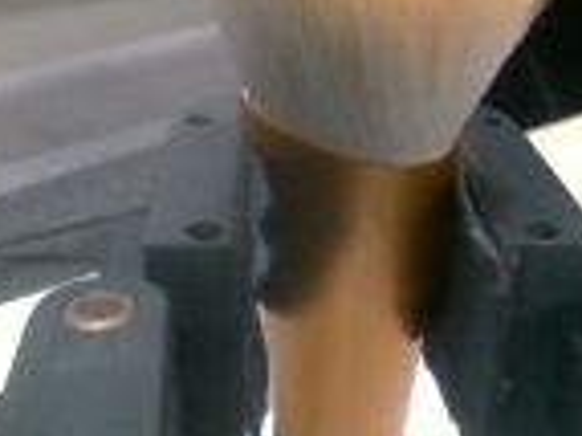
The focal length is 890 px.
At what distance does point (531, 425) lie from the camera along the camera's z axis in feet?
0.275

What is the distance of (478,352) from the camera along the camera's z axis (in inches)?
3.34

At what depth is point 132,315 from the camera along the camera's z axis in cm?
7.1

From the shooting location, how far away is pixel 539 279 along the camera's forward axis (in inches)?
3.05

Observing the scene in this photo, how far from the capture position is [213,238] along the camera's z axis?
77 mm

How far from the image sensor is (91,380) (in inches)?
2.52

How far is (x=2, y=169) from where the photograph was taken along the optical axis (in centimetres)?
161.3

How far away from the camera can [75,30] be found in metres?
1.510

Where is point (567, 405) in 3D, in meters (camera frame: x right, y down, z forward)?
(0.024, 0.016, 0.082)

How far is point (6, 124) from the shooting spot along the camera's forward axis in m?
1.609

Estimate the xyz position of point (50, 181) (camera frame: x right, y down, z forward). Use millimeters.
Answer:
(-452, -70, 1647)

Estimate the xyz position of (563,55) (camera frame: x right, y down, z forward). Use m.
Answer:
(0.467, -0.281, 1.514)
